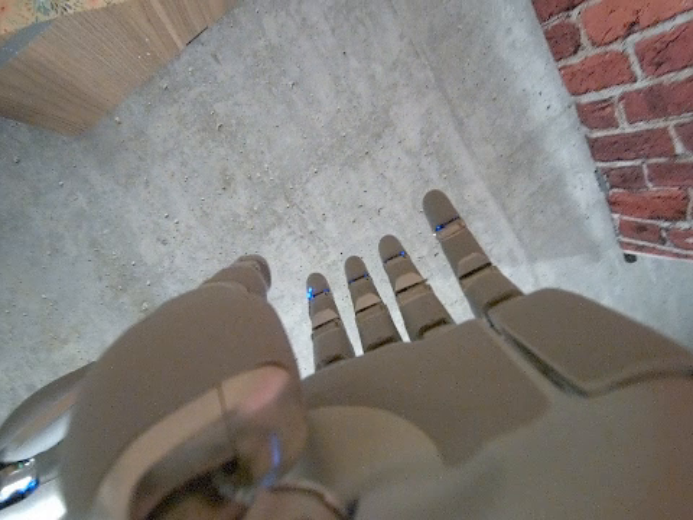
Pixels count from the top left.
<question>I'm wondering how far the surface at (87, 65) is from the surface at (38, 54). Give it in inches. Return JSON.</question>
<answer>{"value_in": 2.8}</answer>
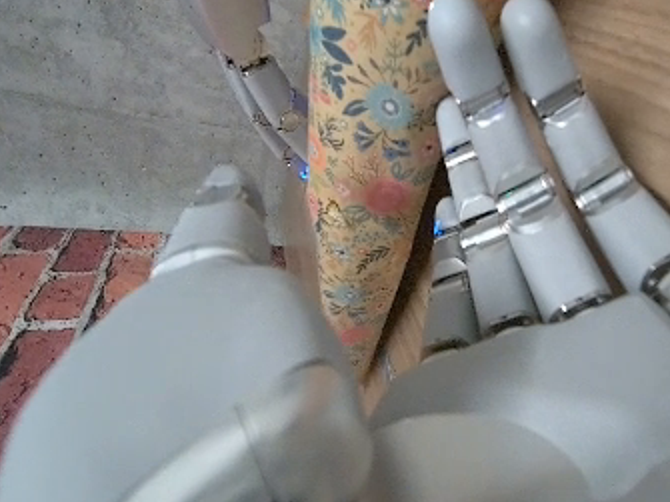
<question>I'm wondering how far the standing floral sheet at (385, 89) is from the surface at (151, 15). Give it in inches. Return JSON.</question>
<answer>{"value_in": 29.0}</answer>
